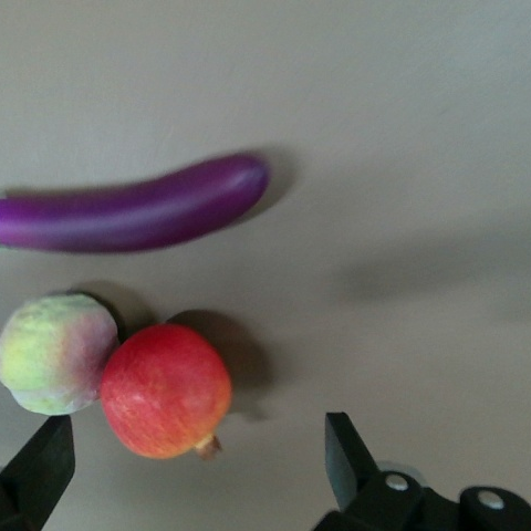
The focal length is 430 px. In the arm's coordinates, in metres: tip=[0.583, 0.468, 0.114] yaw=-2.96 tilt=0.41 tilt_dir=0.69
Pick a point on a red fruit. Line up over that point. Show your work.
Red fruit: pixel (165, 386)
Going straight down, the gripper lands at: (271, 314)
Error right in the picture ≈ -0.043 m
Error up in the picture ≈ -0.024 m
Picture right, in the arm's axes = (cos(yaw), sin(yaw)) = (cos(-2.96), sin(-2.96)) = (-0.984, -0.181)
Picture up, in the arm's axes = (-sin(yaw), cos(yaw)) = (0.181, -0.984)
Move = error right · picture right + error up · picture up = -0.043 · (-0.984, -0.181) + (-0.024) · (0.181, -0.984) = (0.038, 0.031) m
Target = tip + move = (0.583, 0.468) + (0.038, 0.031) = (0.621, 0.499) m
Length of the move = √(0.038² + 0.031²) = 0.049 m
Lined up already (within 0.02 m)? 0.049 ≥ 0.02, so no
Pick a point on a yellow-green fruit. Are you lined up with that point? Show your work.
Yellow-green fruit: pixel (56, 343)
Going straight down, the gripper lands at: (271, 314)
Error right in the picture ≈ -0.110 m
Error up in the picture ≈ -0.008 m
Picture right, in the arm's axes = (cos(yaw), sin(yaw)) = (cos(-2.96), sin(-2.96)) = (-0.984, -0.181)
Picture up, in the arm's axes = (-sin(yaw), cos(yaw)) = (0.181, -0.984)
Move = error right · picture right + error up · picture up = -0.110 · (-0.984, -0.181) + (-0.008) · (0.181, -0.984) = (0.107, 0.028) m
Target = tip + move = (0.583, 0.468) + (0.107, 0.028) = (0.690, 0.496) m
Length of the move = √(0.107² + 0.028²) = 0.111 m
Lined up (within 0.02 m)? 0.111 ≥ 0.02, so no
